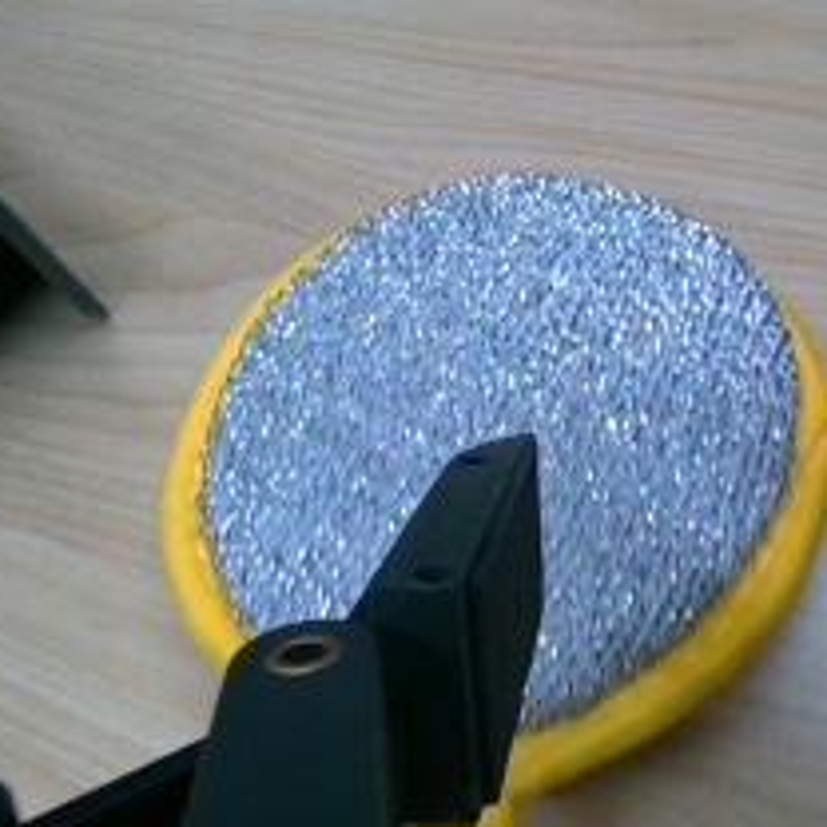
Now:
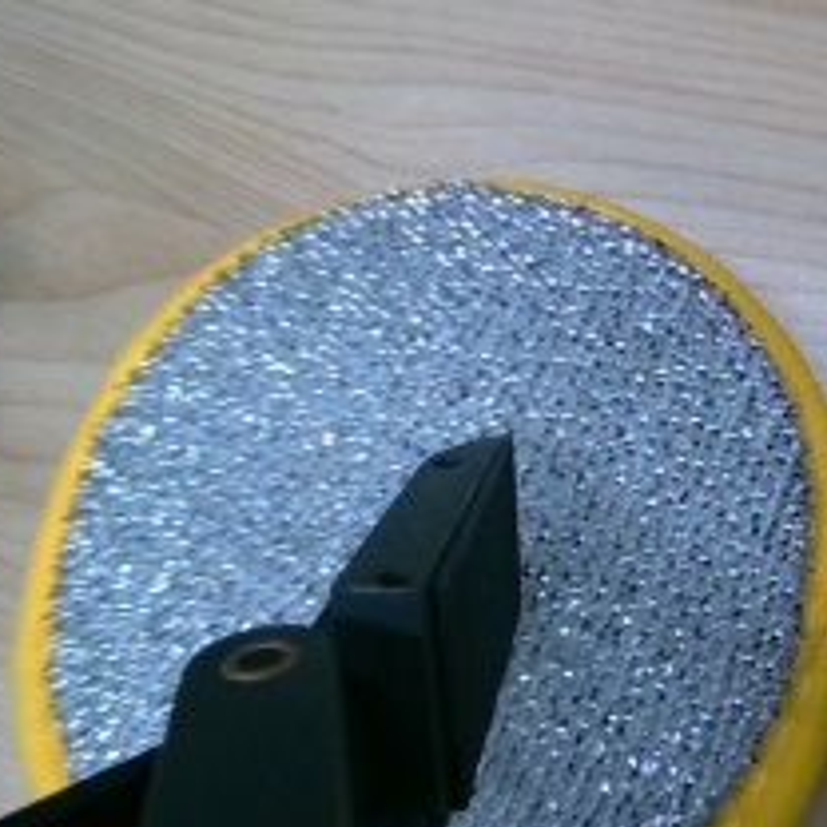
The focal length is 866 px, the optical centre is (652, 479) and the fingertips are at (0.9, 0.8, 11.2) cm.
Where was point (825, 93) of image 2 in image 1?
[783, 155]
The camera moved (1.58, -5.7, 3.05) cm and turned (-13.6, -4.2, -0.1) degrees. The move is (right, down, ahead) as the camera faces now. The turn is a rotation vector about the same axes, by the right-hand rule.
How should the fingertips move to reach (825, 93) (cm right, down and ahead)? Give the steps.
Match in image 1: (783, 155)
Lens distortion: small
Corrected for the turn = (783, 155) rotated by (13.6, 4.2, 0.1) degrees = (872, -115)
Disparity in y = -115 - 93 = -208 px
Pixels from centre = -115 - 479 = -594 px
Depth = (focal length * move down - pixels from centre * move ahead) / disparity = (866 * (-5.7) - (-594) * 3.05) / (-208) = (-4936.2 - (-1811.7)) / (-208) = -3124.5 / (-208) = 15.0 cm
Right of the camera = (x - centre x) * depth / focal length = (825 - 652) * 15.0 / 866 = 3.0 cm
Down from the camera = (y - centre y) * depth / focal length = (93 - 479) * 15.0 / 866 = -6.7 cm
Offset = (right, down, depth) - fingertips = (3.0, -6.7, 15.0) - (0.9, 0.8, 11.2) = (2.1, -7.5, 3.8) cm
Would the fingertips close on that exact spot? no
